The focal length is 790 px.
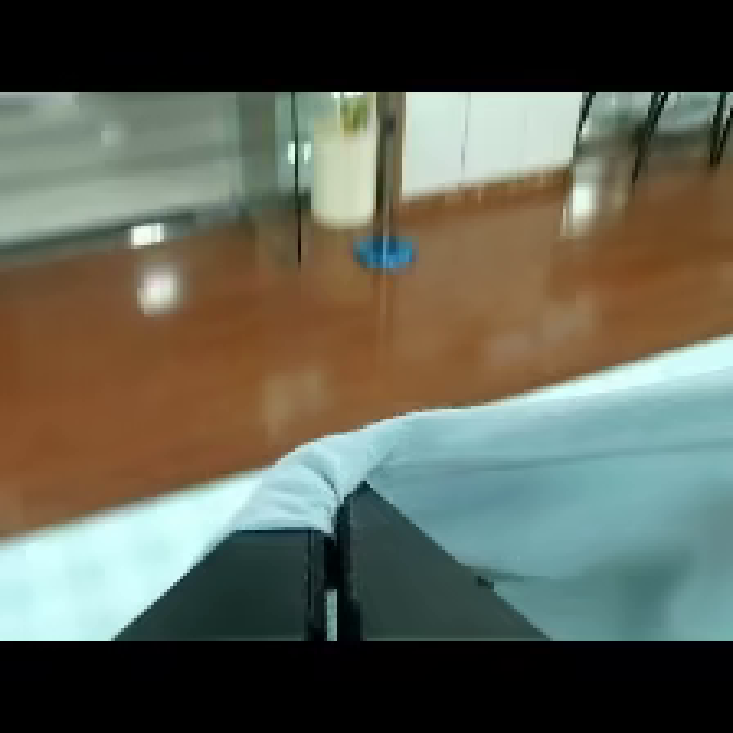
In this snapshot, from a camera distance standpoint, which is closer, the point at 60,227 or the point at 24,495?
the point at 24,495

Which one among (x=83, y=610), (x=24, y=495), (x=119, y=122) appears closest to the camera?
(x=83, y=610)

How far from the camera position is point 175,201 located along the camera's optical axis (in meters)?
1.775

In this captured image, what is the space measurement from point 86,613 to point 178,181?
1171 millimetres

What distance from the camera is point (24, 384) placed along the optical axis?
4.690 ft

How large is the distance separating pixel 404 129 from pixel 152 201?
0.606 meters

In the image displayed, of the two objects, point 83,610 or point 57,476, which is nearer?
point 83,610

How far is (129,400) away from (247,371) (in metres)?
0.221

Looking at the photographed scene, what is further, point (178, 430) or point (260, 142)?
point (260, 142)

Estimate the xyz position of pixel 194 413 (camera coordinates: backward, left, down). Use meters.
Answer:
(-1.374, 0.256, 0.061)

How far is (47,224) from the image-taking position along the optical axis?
1675mm

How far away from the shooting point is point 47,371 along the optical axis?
4.792ft

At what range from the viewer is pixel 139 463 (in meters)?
1.274

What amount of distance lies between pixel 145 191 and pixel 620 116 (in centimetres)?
137.3

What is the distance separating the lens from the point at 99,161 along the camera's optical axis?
1.652 meters

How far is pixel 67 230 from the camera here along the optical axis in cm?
169.8

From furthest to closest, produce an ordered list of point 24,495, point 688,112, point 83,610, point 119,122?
1. point 688,112
2. point 119,122
3. point 24,495
4. point 83,610

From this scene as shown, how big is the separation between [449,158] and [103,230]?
0.852 m

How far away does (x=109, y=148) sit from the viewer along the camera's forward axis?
164.6 cm

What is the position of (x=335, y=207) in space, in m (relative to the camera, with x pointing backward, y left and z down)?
(-1.838, 0.014, -0.401)

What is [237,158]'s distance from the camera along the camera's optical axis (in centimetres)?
178.7

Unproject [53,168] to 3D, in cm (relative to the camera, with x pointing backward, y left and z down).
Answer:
(-161.9, 59.2, -43.5)

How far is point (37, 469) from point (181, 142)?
81.1 centimetres
